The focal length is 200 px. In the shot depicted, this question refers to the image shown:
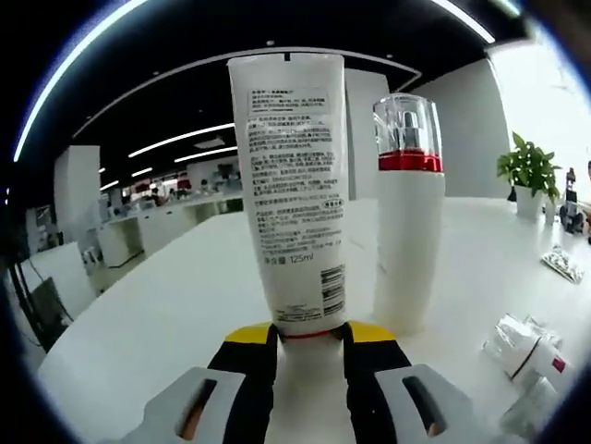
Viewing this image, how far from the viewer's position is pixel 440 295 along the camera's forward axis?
0.527 ft

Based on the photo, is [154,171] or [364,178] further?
[154,171]

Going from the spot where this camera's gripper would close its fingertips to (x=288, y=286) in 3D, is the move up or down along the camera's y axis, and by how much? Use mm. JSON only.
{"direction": "up", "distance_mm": 26}

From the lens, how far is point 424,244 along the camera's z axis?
0.10 m

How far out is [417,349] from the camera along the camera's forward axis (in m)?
0.11

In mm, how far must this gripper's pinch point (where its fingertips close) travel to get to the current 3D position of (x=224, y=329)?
80

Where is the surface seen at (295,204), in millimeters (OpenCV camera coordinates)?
(-4, -12, 80)

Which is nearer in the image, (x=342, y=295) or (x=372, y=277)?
(x=342, y=295)

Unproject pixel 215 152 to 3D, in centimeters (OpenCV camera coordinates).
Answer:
(-219.9, -200.9, 417.1)

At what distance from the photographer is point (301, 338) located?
9.6 centimetres

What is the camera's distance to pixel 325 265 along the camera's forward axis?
0.290 ft

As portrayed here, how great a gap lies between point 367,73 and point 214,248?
3.27 metres

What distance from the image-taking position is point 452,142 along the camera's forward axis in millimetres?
1971

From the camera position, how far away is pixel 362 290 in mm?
194

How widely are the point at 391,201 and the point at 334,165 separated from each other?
46mm

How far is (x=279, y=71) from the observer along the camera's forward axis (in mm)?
64

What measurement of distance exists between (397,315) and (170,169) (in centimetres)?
540.1

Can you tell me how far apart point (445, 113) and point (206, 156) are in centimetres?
502.2

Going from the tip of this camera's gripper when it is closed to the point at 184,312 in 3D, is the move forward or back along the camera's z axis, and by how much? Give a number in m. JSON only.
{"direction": "forward", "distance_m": 0.044}

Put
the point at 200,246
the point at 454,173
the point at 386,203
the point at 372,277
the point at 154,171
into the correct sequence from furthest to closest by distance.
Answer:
the point at 154,171
the point at 454,173
the point at 200,246
the point at 372,277
the point at 386,203

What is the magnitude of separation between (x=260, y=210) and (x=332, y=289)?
0.165ft

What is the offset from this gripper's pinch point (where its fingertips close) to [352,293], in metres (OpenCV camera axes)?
(0.051, 0.011, 0.068)

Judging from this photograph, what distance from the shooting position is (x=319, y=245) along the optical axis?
0.09 m

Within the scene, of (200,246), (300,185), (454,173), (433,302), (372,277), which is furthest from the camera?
(454,173)

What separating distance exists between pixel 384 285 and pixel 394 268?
0.055ft

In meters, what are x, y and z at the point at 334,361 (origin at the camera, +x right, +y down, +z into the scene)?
(0.019, 0.083, 0.108)

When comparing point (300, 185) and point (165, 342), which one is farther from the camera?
point (165, 342)
